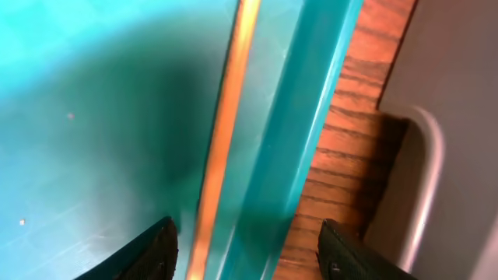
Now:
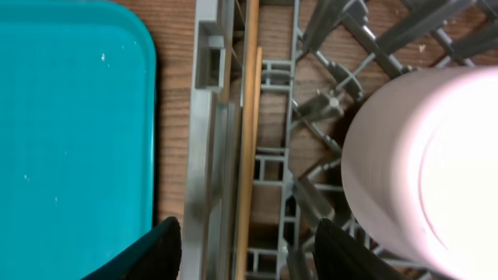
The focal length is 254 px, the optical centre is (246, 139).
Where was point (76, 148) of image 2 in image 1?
[44, 113]
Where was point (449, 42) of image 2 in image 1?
out of view
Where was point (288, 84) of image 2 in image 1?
out of view
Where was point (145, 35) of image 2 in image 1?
out of view
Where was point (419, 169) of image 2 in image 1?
out of view
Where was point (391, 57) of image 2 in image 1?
out of view
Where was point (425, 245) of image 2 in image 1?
out of view
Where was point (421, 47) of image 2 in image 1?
out of view
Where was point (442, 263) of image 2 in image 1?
out of view
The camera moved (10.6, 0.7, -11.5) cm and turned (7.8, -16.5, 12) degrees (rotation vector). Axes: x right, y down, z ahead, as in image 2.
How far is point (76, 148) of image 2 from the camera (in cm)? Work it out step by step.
Match in image 1: (44, 113)
Lens distortion: small
With the camera's turn undone = (44, 113) rotated by (-7.8, 16.5, -12) degrees = (145, 178)
Disparity in x = 145 - 76 = 69 px
Pixels from centre = 145 - 246 = -101 px
Depth = (focal length * move right - pixels from centre * move ahead) / disparity = (254 * 10.6 - (-101) * (-11.5)) / 69 = (2692.4 - 1161.5) / 69 = 1530.9 / 69 = 22.2 cm
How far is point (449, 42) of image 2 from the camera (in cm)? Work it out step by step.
Match in image 1: out of view, so can't triangulate
Estimated depth ~ 17.5 cm
